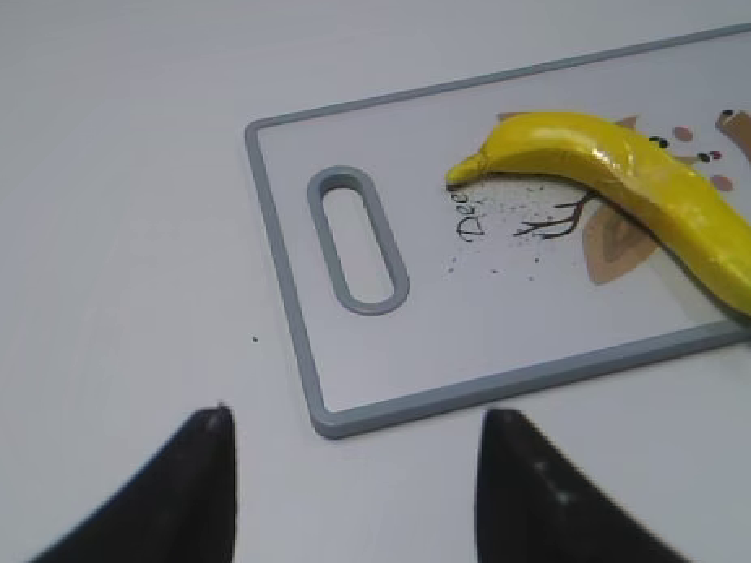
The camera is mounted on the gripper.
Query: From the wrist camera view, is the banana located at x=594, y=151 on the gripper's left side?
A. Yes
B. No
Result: B.
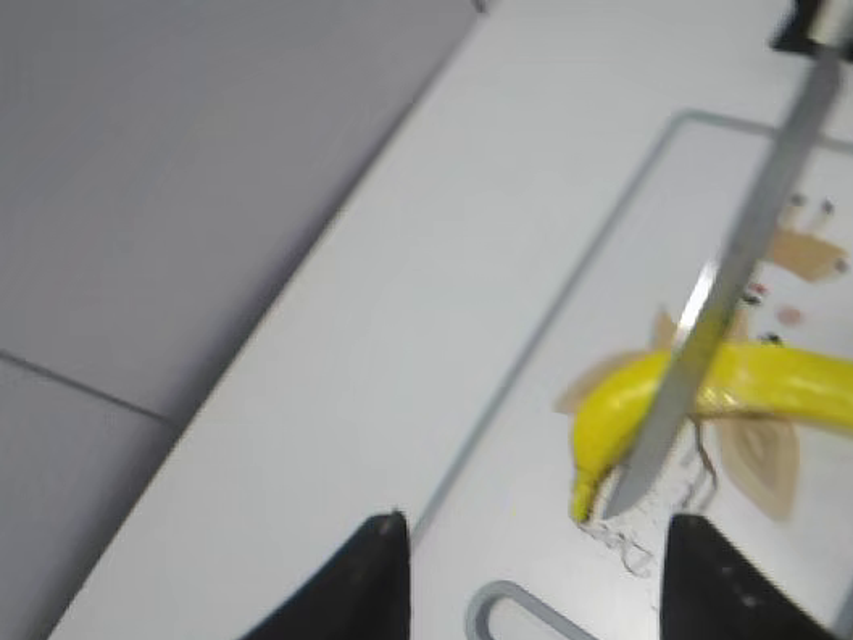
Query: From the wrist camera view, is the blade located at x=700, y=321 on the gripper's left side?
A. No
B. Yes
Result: A.
